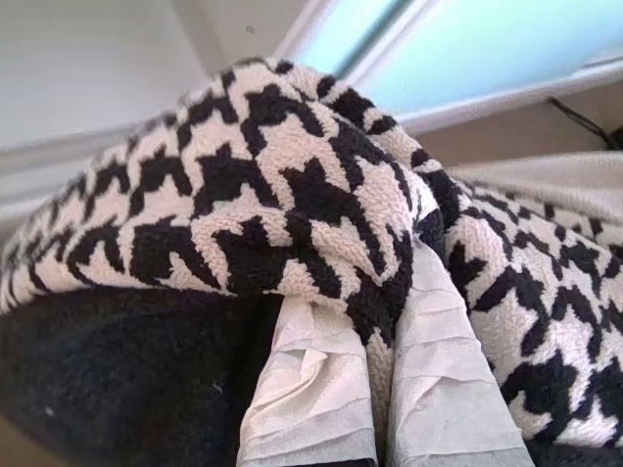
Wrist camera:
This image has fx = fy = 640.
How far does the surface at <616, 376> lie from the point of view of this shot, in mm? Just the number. 155
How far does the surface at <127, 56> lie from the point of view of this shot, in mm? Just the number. 1066
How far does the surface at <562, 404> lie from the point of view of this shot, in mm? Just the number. 142
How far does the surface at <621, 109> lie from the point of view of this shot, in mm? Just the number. 1656
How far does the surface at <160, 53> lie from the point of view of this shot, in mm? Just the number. 1104
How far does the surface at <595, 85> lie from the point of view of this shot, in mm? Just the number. 1628
